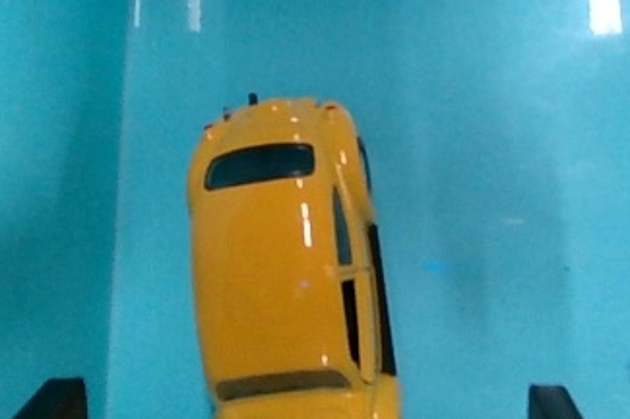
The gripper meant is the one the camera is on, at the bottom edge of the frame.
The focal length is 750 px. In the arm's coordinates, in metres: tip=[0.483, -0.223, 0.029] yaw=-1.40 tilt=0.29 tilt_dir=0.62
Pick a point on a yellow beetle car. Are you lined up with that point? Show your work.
Yellow beetle car: at (291, 303)
Where the gripper would land: (316, 396)
Offset right in the picture ~ -0.004 m
Offset up in the picture ~ 0.021 m
Picture right, in the arm's axes = (cos(yaw), sin(yaw)) = (cos(-1.40), sin(-1.40)) = (0.170, -0.985)
Picture up, in the arm's axes = (-sin(yaw), cos(yaw)) = (0.985, 0.170)
Move = offset right * picture right + offset up * picture up = -0.004 * (0.170, -0.985) + 0.021 * (0.985, 0.170) = (0.020, 0.008) m
Target = tip + move = (0.483, -0.223) + (0.020, 0.008) = (0.503, -0.215) m
Distance to move = sqrt(0.020**2 + 0.008**2) = 0.022 m
Lined up (within 0.02 m)? 0.022 >= 0.02, so no
